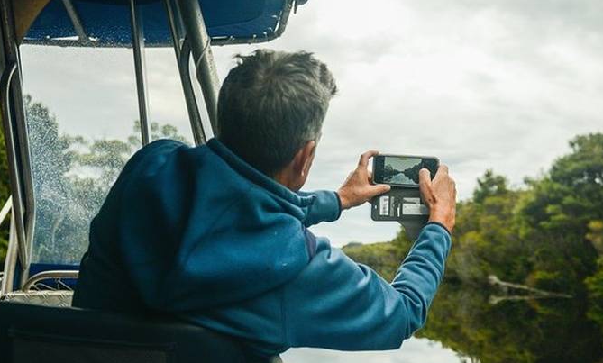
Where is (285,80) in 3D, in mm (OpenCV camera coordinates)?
(-28, -173, 1374)

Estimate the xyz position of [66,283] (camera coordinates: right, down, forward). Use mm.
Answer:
(-1007, 436, 3437)

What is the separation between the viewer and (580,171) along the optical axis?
5482 centimetres

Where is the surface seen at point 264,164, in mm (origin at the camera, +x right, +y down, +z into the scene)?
(-64, -30, 1396)

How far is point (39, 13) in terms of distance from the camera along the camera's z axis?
11.6ft

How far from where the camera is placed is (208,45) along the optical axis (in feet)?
9.85

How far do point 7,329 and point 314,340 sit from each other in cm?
50

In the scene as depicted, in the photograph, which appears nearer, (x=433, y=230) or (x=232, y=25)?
(x=433, y=230)

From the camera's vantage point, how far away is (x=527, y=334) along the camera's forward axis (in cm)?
3791

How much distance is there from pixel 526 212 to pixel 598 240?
9.50m

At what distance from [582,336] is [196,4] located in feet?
122

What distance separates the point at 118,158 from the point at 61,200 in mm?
327

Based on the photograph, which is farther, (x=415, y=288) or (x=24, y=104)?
(x=24, y=104)

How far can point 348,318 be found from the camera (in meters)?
1.36

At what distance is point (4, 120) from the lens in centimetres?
361

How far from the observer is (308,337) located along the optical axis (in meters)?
1.33

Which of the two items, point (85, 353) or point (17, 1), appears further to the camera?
point (17, 1)

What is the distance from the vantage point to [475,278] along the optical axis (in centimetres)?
6333

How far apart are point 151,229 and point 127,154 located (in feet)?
7.99

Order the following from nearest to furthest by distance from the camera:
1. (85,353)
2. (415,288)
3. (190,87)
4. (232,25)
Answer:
(85,353) < (415,288) < (190,87) < (232,25)

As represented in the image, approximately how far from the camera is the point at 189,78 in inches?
126

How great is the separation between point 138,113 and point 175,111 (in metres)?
0.24

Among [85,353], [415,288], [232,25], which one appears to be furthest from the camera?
[232,25]
